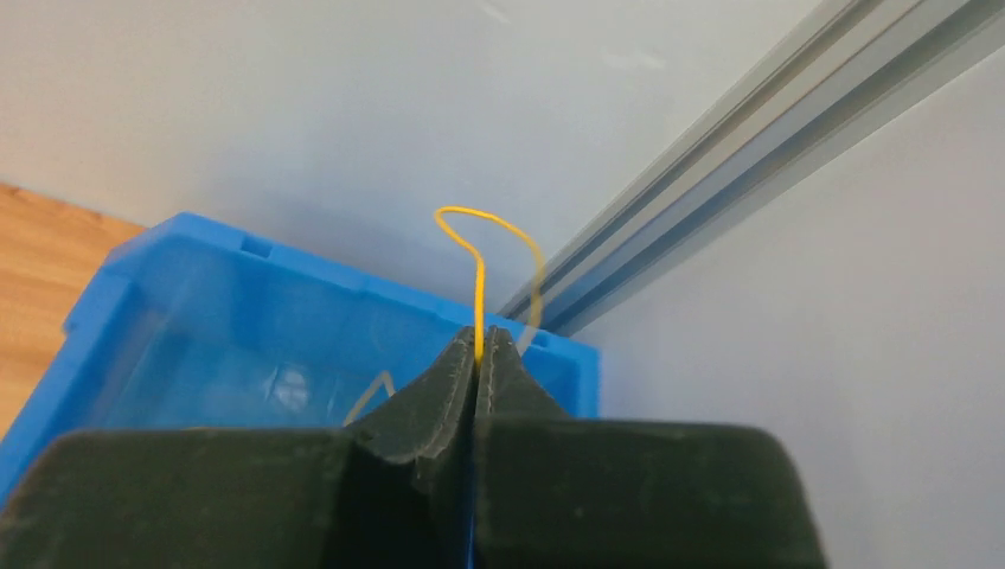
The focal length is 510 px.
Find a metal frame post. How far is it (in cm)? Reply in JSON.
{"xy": [759, 155], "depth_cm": 18.0}
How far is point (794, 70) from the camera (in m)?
0.166
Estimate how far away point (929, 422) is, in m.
0.123
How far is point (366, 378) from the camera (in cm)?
31.0
